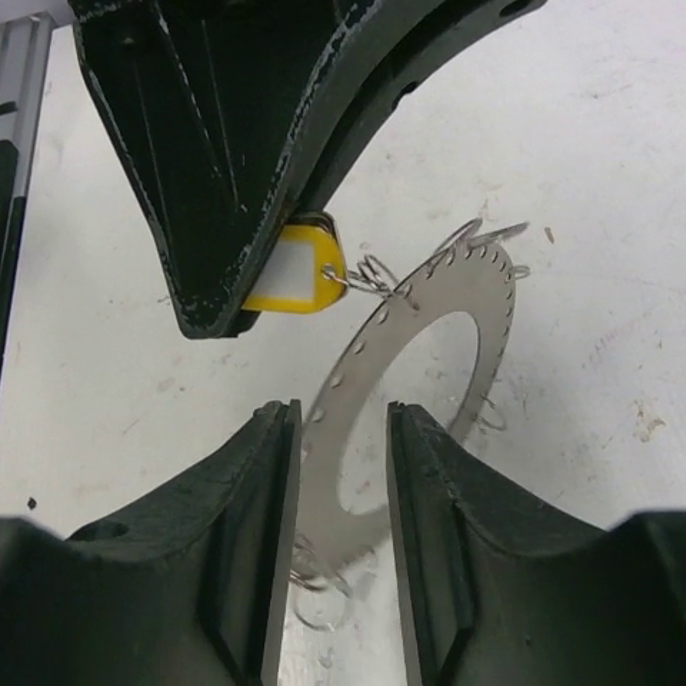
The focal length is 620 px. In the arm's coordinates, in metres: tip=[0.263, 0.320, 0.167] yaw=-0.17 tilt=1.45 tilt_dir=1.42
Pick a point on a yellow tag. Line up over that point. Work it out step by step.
Yellow tag: at (293, 289)
Where the gripper would land: (407, 571)
Offset right in the picture ≈ -0.010 m
Offset up in the picture ≈ 0.029 m
Picture right, in the arm's axes = (cos(yaw), sin(yaw)) = (cos(-0.17), sin(-0.17)) = (0.986, -0.169)
Picture up, in the arm's axes = (-sin(yaw), cos(yaw)) = (0.169, 0.986)
Move = offset right * picture right + offset up * picture up = -0.010 * (0.986, -0.169) + 0.029 * (0.169, 0.986) = (-0.005, 0.030) m
Goal = tip + move = (0.263, 0.320) + (-0.005, 0.030) = (0.258, 0.350) m
Length of the move = sqrt((-0.005)^2 + 0.030^2) = 0.030 m
Already lined up (within 0.02 m)? 0.030 >= 0.02, so no
